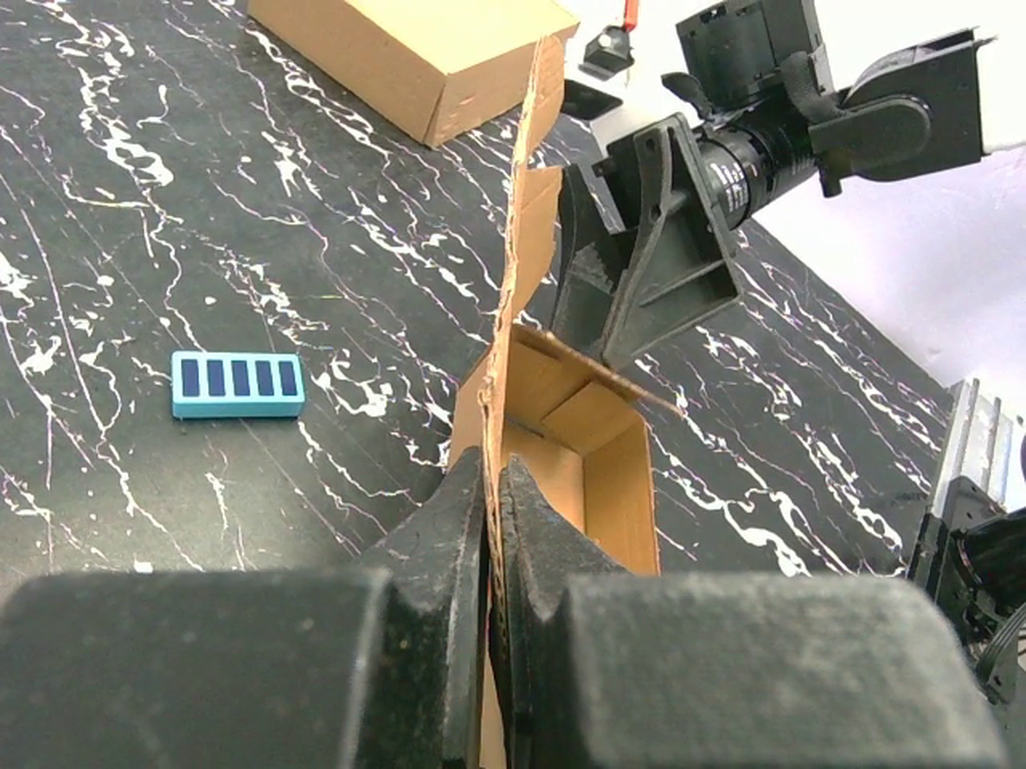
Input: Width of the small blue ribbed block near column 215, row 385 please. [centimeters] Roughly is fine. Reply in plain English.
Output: For the small blue ribbed block near column 215, row 385, the width is 3 centimeters.
